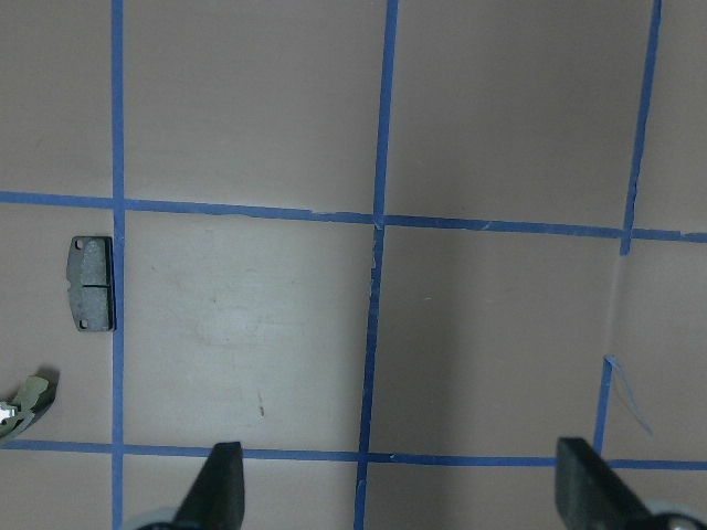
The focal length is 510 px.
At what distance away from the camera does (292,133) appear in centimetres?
47.0

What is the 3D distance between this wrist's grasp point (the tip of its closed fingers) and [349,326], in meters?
0.34

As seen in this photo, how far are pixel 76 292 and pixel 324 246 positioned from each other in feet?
0.76

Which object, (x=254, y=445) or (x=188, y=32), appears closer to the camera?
(x=188, y=32)

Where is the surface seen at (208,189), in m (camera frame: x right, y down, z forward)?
(-0.137, -0.072, 0.473)

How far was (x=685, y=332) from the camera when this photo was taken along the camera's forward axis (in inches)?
20.33

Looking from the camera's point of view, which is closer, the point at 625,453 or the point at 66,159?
the point at 66,159

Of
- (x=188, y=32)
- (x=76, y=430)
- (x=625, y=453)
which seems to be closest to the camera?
(x=188, y=32)

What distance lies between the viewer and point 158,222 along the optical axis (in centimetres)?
47.5

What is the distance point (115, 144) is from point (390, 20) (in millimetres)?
272

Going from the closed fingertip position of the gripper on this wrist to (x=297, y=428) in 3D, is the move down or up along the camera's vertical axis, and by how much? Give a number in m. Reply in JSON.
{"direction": "down", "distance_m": 0.104}

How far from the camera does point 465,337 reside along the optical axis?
1.657 feet

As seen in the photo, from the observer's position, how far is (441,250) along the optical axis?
1.613 feet

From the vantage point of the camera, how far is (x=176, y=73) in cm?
45.8

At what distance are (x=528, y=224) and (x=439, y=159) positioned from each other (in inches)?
4.22

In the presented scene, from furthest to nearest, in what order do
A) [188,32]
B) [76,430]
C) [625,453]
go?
[625,453] → [76,430] → [188,32]

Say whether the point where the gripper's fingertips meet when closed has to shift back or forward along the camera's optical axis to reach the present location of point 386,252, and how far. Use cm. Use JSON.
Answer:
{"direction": "forward", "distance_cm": 32.9}

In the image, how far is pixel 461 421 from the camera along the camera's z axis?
51.7 cm

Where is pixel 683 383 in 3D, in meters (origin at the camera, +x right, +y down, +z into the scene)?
(0.335, 0.120, 0.524)

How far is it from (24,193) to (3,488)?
29.2cm

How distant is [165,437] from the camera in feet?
1.65

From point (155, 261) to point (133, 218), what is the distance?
4.4 centimetres

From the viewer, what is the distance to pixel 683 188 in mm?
495

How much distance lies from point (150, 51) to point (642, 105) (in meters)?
0.46

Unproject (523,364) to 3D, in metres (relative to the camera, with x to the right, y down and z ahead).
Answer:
(0.167, 0.098, 0.512)

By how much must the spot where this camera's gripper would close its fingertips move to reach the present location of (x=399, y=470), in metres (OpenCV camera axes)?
(0.031, 0.150, 0.361)
